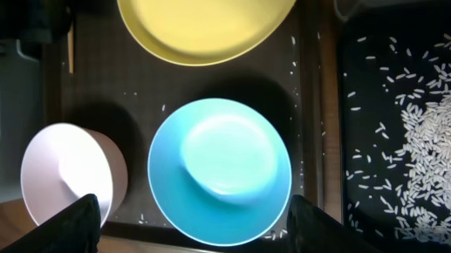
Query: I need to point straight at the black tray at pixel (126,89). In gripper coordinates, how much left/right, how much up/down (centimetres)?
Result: You'd move 7.2cm left and 3.2cm down.
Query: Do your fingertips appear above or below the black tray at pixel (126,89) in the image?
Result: The fingertips appear below the black tray at pixel (126,89) in the image.
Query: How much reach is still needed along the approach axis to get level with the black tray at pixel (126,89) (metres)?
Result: 0.223m in the pointing direction.
